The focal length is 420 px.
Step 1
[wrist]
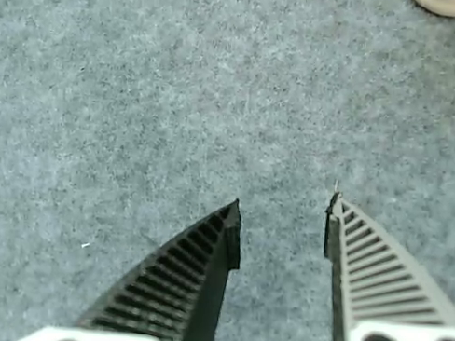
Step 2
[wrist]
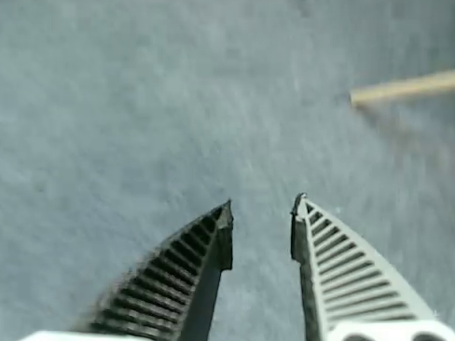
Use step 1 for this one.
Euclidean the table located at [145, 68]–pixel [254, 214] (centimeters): 8
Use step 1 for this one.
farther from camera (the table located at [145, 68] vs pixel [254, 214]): table located at [145, 68]
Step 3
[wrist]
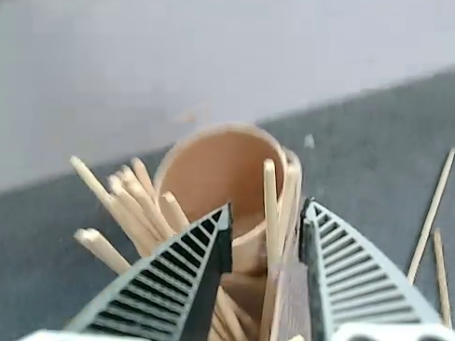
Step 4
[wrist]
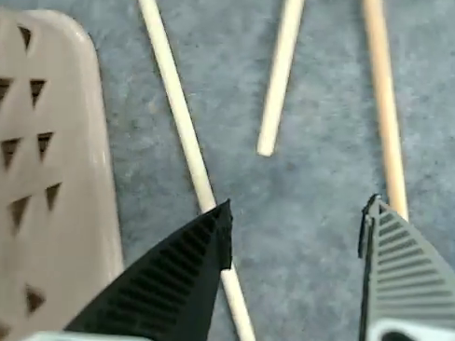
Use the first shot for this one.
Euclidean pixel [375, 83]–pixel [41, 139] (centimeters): 15
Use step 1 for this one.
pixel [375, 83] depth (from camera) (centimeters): 14
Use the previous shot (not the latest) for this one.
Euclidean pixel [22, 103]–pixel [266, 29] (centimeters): 28
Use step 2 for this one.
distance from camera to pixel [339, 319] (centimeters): 8
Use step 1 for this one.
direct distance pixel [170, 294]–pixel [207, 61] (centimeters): 10
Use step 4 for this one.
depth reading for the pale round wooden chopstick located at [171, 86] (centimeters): 15
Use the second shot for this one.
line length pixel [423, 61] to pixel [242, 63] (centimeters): 10
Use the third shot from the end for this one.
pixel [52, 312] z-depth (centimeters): 22
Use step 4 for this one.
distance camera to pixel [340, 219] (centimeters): 16
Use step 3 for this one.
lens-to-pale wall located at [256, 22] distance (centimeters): 44
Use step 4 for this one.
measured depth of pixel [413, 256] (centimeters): 10
